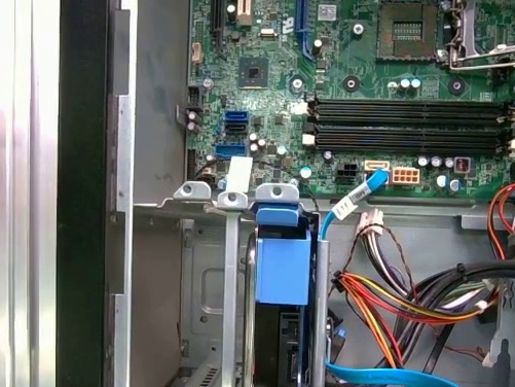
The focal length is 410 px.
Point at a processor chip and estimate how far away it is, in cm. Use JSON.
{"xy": [407, 25], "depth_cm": 29.5}
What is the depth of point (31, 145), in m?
0.342
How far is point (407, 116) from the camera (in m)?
0.295
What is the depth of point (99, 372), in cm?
15.7
